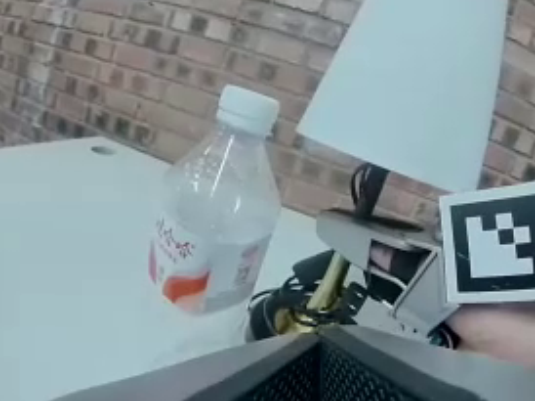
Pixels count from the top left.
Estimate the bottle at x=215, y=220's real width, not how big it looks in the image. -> 6.5 centimeters
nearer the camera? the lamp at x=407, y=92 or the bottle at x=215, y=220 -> The bottle
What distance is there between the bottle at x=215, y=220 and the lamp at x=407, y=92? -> 13.8 centimeters
